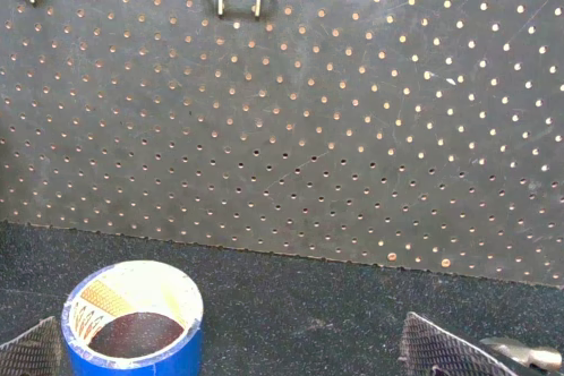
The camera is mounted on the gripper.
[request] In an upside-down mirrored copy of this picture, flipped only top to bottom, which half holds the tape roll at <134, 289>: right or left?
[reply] left
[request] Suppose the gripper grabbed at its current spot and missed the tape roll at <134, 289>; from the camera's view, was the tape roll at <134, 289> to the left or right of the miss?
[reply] left
